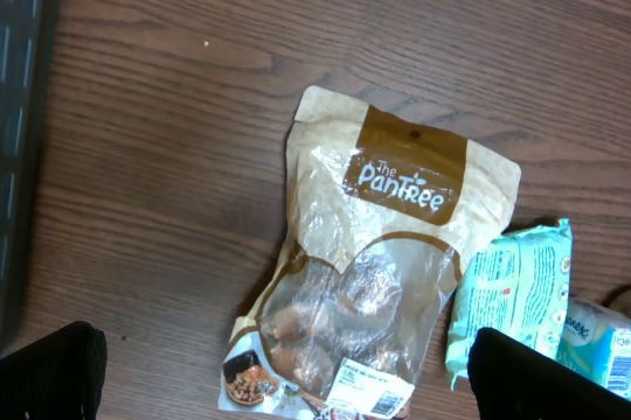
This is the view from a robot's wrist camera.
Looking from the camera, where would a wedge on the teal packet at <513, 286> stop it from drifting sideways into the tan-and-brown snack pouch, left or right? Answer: left
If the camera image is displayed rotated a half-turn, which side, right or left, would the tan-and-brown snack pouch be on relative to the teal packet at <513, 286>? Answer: right
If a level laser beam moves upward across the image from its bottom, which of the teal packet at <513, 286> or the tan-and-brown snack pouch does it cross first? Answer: the teal packet
